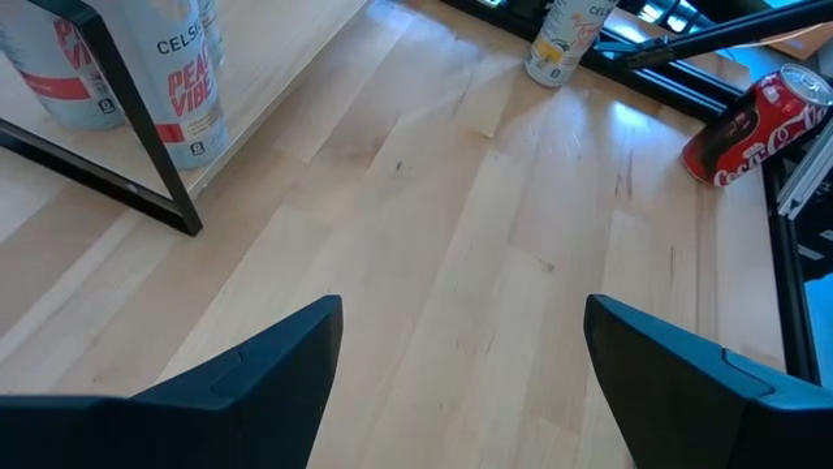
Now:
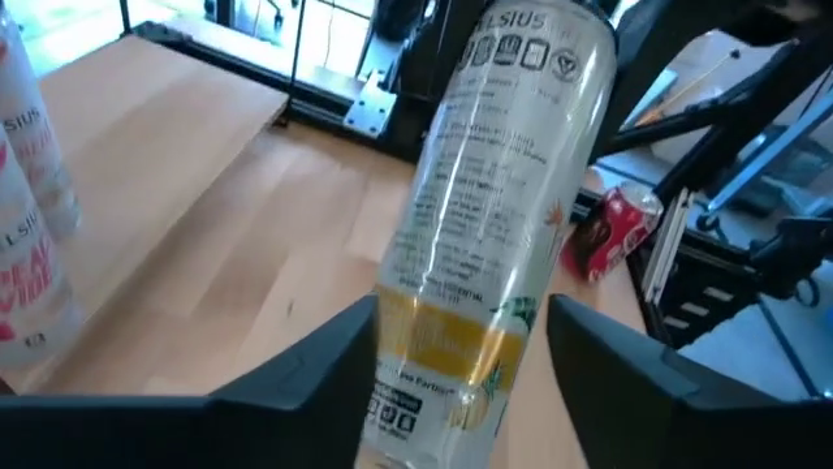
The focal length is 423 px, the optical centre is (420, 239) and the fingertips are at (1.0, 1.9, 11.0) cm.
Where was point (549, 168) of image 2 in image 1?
out of view
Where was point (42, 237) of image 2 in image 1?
[204, 46]
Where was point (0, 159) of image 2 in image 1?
out of view
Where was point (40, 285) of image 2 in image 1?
[202, 95]
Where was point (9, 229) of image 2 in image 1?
[183, 29]
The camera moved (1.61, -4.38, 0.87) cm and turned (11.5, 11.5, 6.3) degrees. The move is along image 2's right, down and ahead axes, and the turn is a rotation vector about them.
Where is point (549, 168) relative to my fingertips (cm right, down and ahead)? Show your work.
Same point in image 1: out of view, so can't triangulate
Depth ≈ 12.7 cm
Right of the camera = (x - centre x) * depth / focal length = (549 - 420) * 12.7 / 423 = 3.9 cm
Down from the camera = (y - centre y) * depth / focal length = (168 - 239) * 12.7 / 423 = -2.1 cm
Offset = (right, down, depth) - fingertips = (3.9, -2.1, 12.7) - (1.0, 1.9, 11.0) = (2.9, -4.0, 1.7) cm
If I closed now, would that point be between the fingertips? no
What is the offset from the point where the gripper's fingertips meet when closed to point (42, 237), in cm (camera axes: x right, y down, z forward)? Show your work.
Same point in image 1: (204, 46)
Lens distortion: small
With the camera's turn undone = (204, 46) rotated by (-11.5, -11.5, -6.3) degrees = (85, 153)
Disparity in y = 153 - 237 = -84 px
Pixels from centre = 153 - 239 = -86 px
Depth = (focal length * move down - pixels from centre * move ahead) / disparity = (423 * (-4.38) - (-86) * 0.87) / (-84) = (-1852.74 - (-74.82)) / (-84) = -1777.92 / (-84) = 21.2 cm
Right of the camera ≈ -19.2 cm
Down from the camera ≈ -0.1 cm
Offset = (right, down, depth) - fingertips = (-19.2, -0.1, 21.2) - (1.0, 1.9, 11.0) = (-20.2, -2.0, 10.2) cm
If I closed now, would that point be between the fingertips? no
